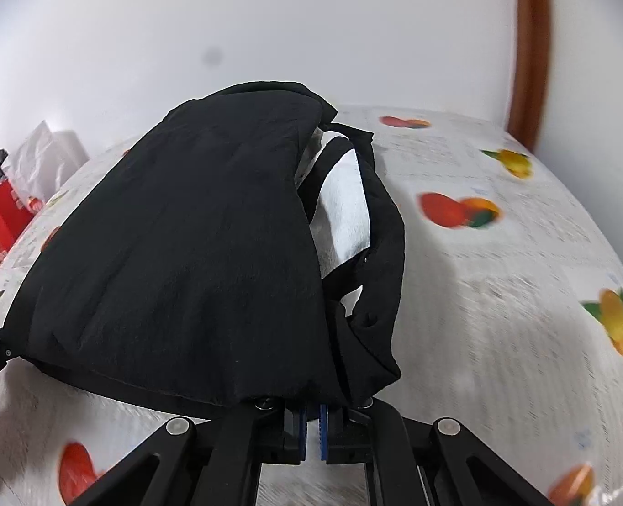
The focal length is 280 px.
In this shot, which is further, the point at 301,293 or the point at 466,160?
the point at 466,160

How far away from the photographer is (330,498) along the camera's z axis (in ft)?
0.304

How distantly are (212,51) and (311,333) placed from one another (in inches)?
21.45

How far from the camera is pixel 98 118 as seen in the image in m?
0.478

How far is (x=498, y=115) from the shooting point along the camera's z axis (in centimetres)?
44.1

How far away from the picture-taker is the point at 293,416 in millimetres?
76

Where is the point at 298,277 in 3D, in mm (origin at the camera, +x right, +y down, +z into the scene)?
(-5, 9, 105)

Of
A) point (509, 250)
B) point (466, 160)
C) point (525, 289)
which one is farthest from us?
point (466, 160)

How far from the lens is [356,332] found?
0.095m

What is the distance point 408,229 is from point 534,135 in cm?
45.5

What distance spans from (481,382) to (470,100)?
0.534 meters

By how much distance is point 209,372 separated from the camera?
9.1cm

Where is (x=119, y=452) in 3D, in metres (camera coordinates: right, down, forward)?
(-0.117, 0.117, 0.108)

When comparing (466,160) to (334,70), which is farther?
(334,70)

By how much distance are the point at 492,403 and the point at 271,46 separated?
56.3cm

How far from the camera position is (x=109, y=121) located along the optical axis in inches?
19.25

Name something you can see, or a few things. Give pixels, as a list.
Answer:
- garment [187,254]

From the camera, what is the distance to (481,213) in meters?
0.231
